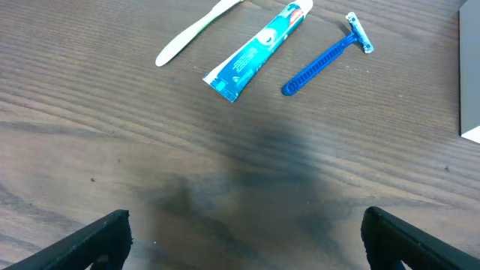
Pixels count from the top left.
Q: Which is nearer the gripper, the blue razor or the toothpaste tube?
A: toothpaste tube
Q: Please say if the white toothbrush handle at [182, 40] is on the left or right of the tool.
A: left
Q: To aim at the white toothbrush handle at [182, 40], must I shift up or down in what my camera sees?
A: up
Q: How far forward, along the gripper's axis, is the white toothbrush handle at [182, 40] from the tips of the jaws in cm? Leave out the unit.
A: 16.9
